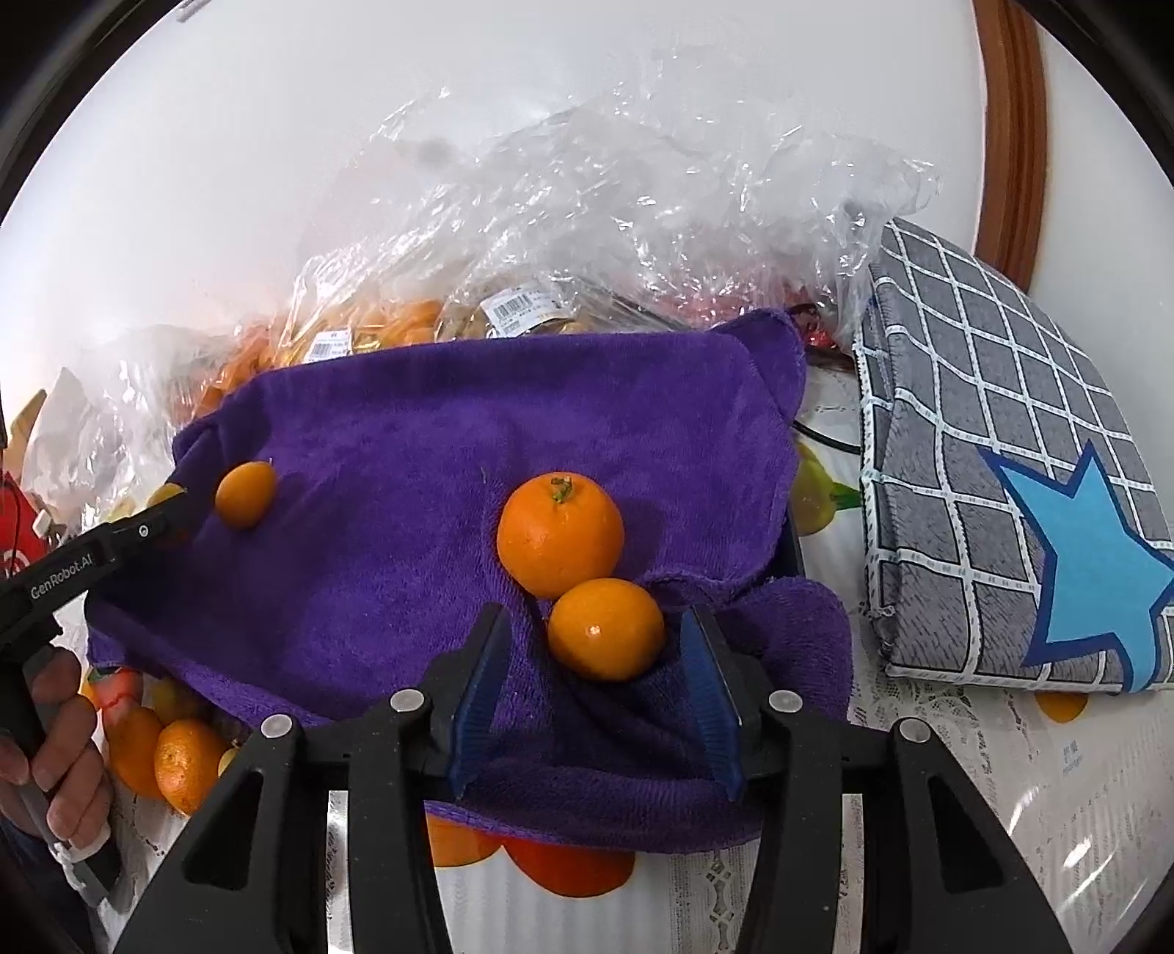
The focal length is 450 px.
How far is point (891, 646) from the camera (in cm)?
11.5
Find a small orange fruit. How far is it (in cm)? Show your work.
Position in the image: (606, 630)
Edges: (555, 603), (658, 655)
Apparent size = sqrt((658 - 555)**2 + (655 - 603)**2) = 115 px
True size ~ 3.3 cm
Distance = focal length * true size / apparent size = 450 * 3.3 / 115 = 12.9 cm
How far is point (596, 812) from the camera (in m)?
0.082
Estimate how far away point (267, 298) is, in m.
0.346
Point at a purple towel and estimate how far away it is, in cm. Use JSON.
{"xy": [412, 470], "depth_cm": 21.0}
